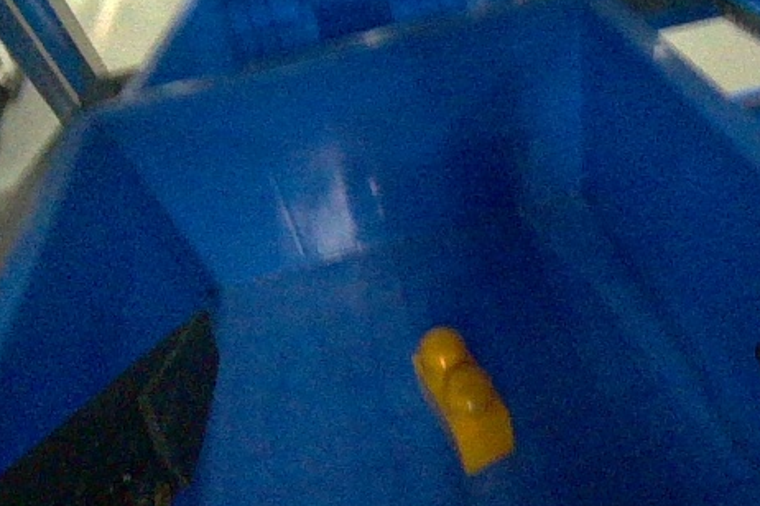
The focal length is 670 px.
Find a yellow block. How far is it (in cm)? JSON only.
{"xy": [463, 393], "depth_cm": 34.7}
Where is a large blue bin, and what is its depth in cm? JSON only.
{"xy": [565, 201], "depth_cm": 52.4}
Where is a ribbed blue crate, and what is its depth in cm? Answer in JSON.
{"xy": [260, 10], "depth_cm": 81.1}
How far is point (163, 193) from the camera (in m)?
0.464
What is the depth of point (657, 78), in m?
0.345
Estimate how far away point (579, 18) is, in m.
0.441
